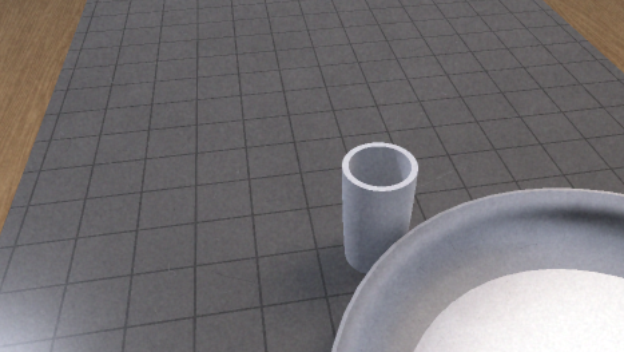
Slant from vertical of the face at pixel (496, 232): 47 deg
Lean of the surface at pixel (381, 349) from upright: 57 deg
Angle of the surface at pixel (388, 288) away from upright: 39 deg
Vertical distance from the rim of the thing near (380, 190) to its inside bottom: 0.067 m
